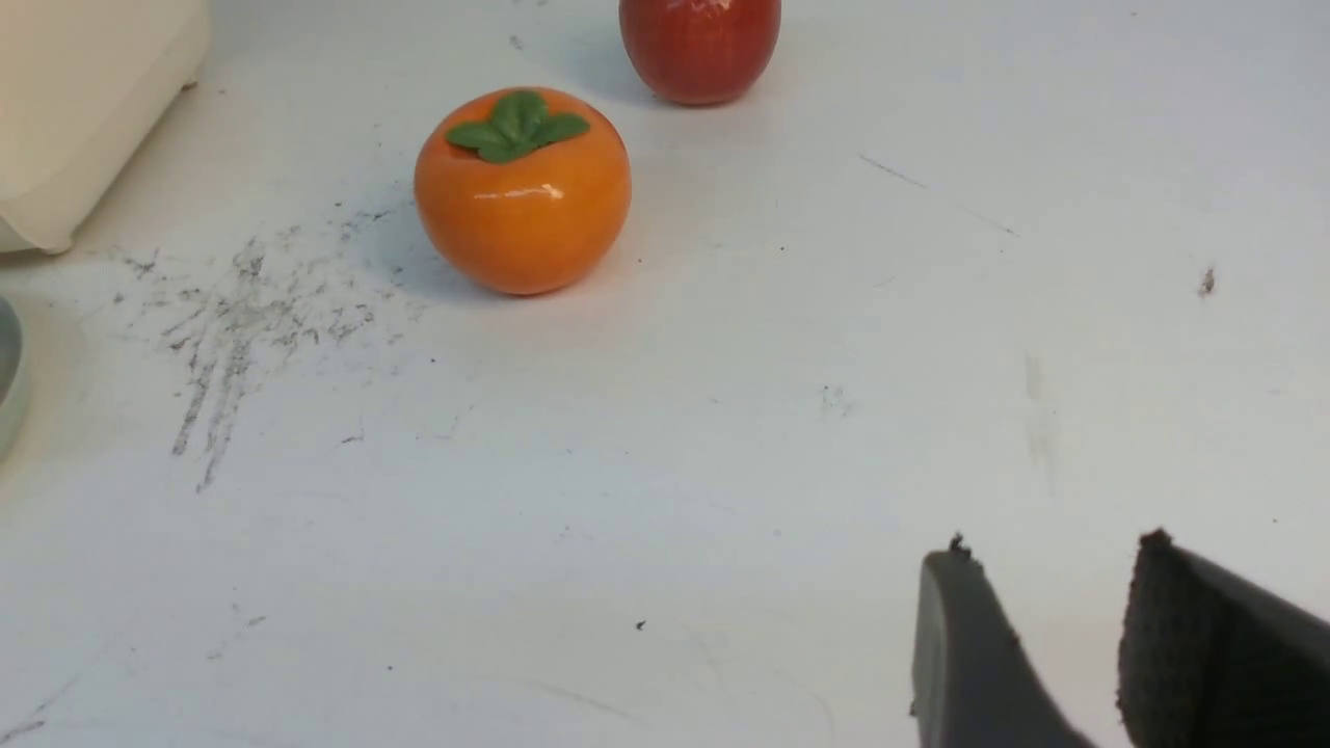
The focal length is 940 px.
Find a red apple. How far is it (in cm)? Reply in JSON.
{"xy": [699, 48], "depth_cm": 44.4}
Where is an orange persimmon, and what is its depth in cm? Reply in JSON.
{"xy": [524, 192], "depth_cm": 33.4}
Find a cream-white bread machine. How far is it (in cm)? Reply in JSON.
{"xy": [73, 104], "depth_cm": 40.4}
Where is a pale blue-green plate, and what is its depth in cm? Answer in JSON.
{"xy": [4, 374], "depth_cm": 35.0}
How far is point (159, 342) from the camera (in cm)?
37.2
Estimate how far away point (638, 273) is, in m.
0.384
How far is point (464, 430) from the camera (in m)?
0.322
